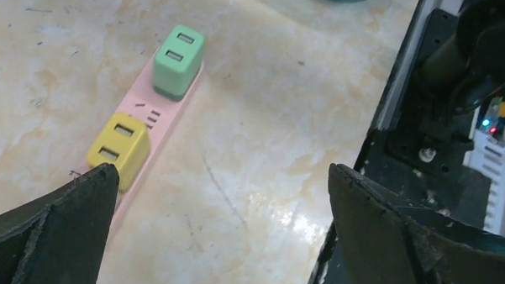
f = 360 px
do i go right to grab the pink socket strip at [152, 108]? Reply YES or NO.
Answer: NO.
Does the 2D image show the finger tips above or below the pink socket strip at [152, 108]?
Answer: Below.
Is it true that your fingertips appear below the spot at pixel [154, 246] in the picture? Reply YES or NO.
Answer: NO.
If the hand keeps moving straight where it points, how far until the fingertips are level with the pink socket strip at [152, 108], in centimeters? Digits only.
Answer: 11.6
